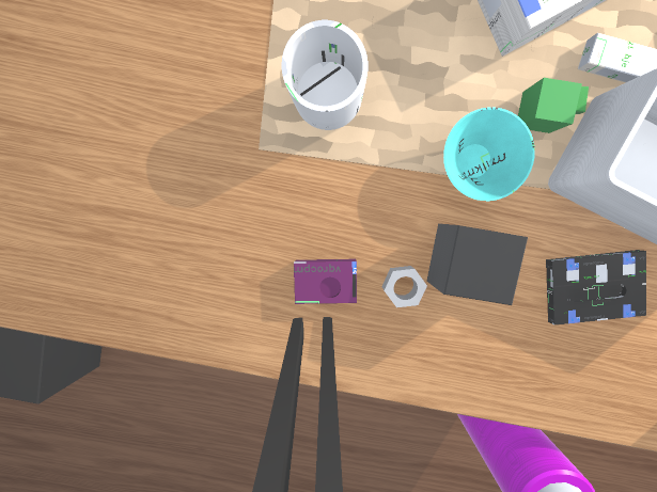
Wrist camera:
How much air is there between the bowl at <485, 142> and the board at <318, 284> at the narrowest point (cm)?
11.8 centimeters
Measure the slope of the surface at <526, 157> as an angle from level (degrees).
58 deg
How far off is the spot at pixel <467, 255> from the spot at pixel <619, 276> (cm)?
18.9 centimeters
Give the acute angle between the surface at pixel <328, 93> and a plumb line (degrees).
90 deg
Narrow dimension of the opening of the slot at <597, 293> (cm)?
1.4 centimeters
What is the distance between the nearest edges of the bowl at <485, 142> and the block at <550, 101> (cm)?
1.1 centimeters
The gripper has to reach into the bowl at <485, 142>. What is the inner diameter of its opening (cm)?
8.1 centimeters
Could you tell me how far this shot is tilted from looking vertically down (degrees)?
6 deg
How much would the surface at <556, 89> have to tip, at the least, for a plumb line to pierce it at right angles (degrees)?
0 deg
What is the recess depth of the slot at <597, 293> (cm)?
0.5 centimeters
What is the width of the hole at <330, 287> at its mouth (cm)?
2.2 centimeters
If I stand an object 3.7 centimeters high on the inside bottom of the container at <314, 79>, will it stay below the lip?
Yes
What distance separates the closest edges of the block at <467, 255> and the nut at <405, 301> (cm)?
0.4 centimeters
